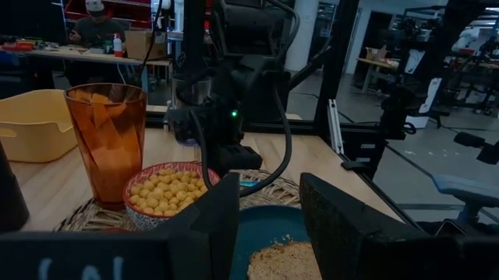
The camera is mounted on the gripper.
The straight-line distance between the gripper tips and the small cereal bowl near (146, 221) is 8.1 inches.
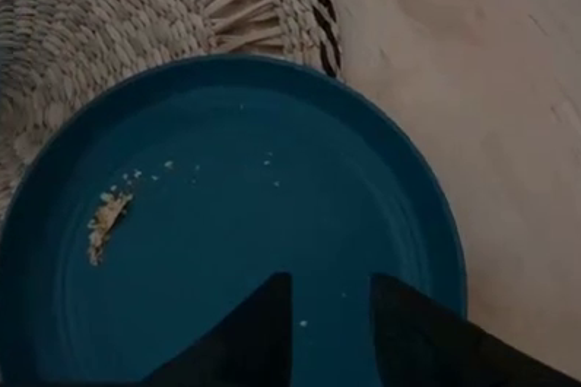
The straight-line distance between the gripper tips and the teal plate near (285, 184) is 4.6 inches.
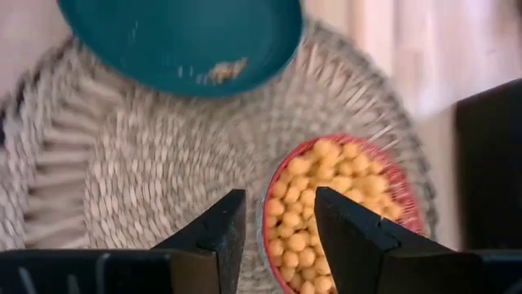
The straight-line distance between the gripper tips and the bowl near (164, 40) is 7.4 inches.
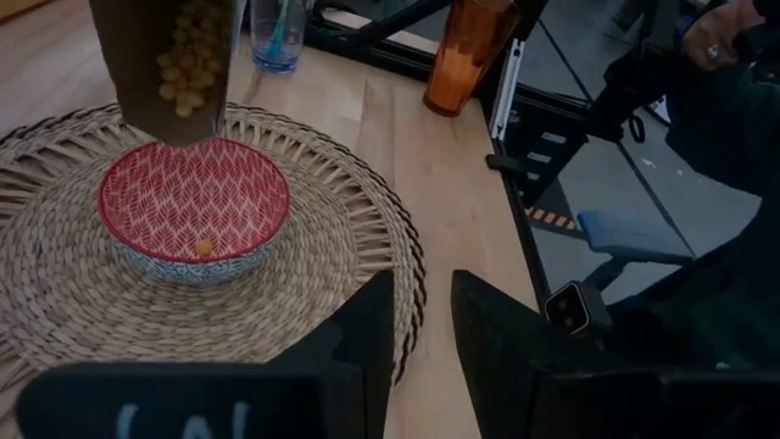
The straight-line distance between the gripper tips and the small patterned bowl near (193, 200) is 9.2 inches.
